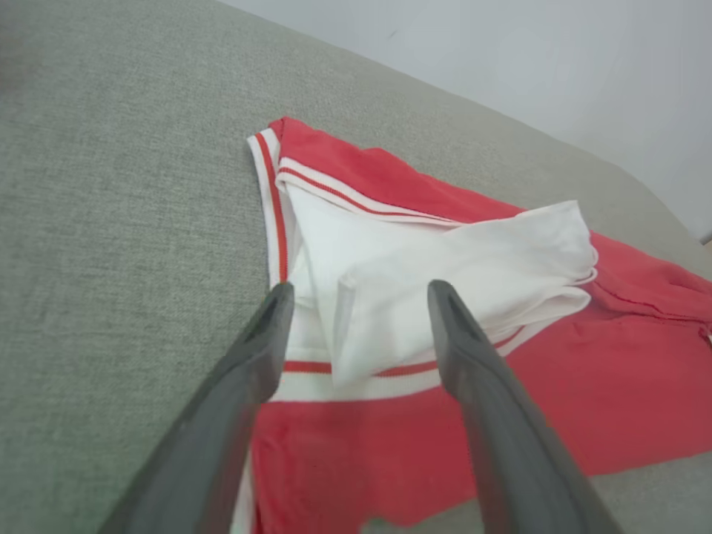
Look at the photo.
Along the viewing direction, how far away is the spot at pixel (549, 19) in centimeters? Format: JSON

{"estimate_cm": 53.8}

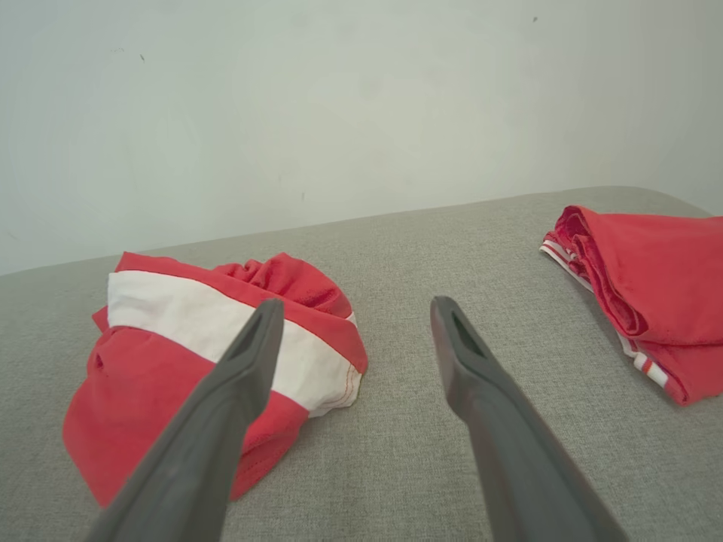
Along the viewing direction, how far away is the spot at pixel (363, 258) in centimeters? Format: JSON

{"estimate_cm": 36.1}

